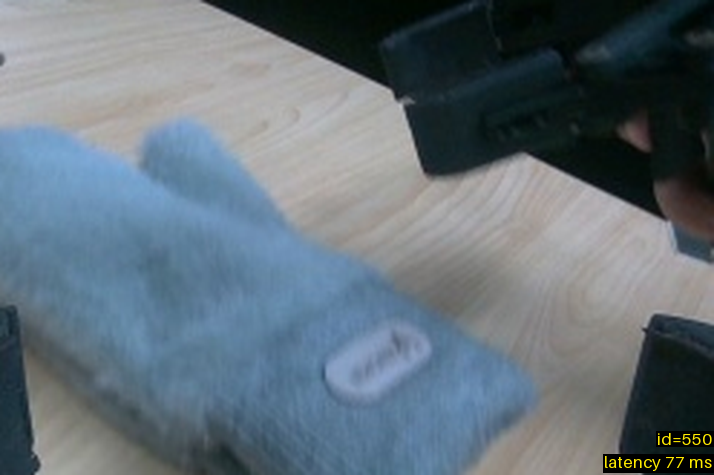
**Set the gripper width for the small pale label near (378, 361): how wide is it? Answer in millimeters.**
17 millimetres

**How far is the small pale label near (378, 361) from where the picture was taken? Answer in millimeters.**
172 millimetres

